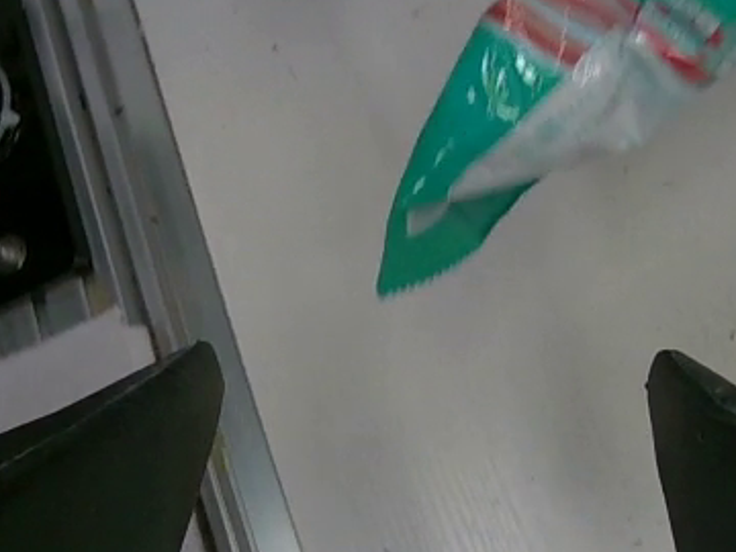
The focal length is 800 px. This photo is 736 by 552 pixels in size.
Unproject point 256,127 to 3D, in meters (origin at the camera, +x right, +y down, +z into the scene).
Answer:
(-0.052, -0.071, 0.393)

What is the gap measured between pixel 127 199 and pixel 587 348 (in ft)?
0.801

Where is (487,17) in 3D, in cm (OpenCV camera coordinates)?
(2.6, -5.6, 17.0)

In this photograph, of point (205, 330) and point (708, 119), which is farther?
point (205, 330)

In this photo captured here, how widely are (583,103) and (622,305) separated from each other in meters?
0.167

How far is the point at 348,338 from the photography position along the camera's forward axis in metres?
0.356

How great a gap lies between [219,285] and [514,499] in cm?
16.7

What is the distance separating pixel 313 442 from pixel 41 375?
148 mm

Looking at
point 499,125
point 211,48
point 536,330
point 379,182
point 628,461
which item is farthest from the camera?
point 211,48

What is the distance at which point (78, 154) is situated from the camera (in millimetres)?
428

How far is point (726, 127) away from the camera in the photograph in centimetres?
31.5

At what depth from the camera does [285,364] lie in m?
0.365

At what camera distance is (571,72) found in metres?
0.167

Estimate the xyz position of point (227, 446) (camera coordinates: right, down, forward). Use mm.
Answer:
(-62, 77, 372)

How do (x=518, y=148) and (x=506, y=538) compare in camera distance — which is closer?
(x=518, y=148)

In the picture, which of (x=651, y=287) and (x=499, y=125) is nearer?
(x=499, y=125)

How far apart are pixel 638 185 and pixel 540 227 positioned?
4.5 cm

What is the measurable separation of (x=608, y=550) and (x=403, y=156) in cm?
18.9

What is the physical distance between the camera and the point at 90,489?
10.4cm

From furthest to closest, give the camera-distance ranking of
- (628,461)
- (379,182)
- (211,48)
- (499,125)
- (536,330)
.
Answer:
(211,48) > (379,182) > (536,330) > (628,461) > (499,125)

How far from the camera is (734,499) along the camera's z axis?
0.327 ft

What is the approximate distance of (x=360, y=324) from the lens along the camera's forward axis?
14.00 inches

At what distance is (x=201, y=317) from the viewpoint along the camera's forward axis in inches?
15.36
